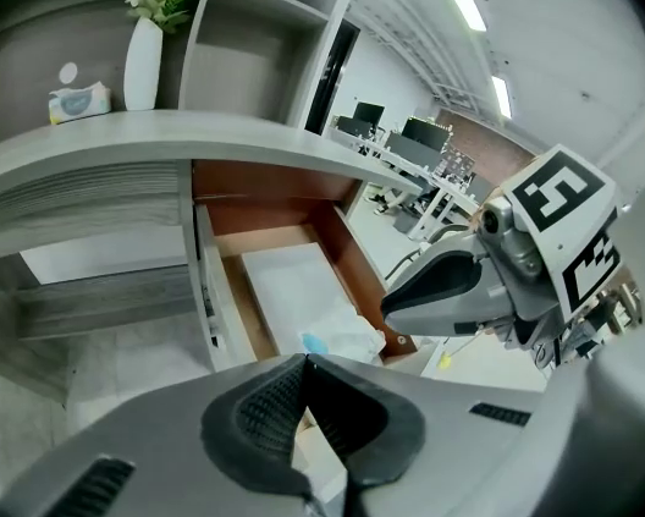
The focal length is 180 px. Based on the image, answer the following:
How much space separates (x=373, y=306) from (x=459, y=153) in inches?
96.40

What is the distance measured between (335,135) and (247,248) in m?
3.44

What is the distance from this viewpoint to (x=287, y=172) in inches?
7.37

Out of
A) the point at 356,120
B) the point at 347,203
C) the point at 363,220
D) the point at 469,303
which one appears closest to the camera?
the point at 469,303

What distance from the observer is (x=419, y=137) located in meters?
1.91

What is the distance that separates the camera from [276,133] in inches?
7.40

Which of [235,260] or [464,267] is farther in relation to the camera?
[235,260]

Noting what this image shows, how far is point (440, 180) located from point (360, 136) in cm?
143.7

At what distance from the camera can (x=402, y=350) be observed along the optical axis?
21.0cm

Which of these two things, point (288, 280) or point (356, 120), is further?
point (356, 120)

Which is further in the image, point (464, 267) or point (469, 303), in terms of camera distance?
point (464, 267)

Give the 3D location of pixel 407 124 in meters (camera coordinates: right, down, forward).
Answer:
(1.106, -1.710, 1.993)

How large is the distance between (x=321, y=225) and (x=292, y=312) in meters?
0.15

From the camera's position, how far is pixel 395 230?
226.9cm

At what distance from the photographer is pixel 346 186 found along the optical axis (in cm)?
25.0

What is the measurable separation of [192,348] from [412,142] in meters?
2.67

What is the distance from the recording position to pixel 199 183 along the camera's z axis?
0.468ft

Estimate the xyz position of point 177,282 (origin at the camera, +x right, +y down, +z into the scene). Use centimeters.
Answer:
(-42.1, 6.9, 44.3)

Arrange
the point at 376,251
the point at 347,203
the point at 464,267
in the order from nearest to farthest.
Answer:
the point at 464,267, the point at 347,203, the point at 376,251

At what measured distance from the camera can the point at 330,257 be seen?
0.945 ft

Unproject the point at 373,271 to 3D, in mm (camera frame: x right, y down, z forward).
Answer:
(66, 17, 236)

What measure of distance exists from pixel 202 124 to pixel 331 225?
20.8 centimetres

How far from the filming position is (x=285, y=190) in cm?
20.5
